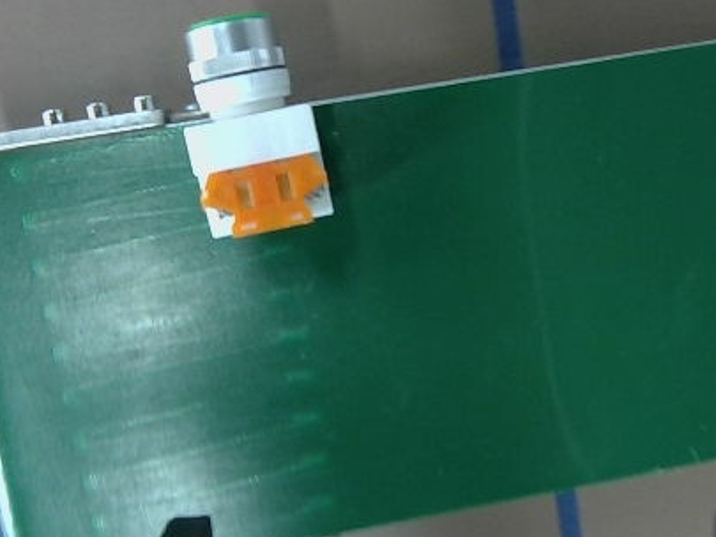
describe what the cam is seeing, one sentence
A push-button part with a silver metal top, white body and orange plastic piece sits at the edge of a green conveyor belt.
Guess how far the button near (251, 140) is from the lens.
25.1 cm
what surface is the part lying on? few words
Green conveyor belt
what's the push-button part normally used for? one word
Switching
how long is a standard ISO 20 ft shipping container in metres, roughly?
It's about 6.1 m long.
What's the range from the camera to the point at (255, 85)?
25.3 cm
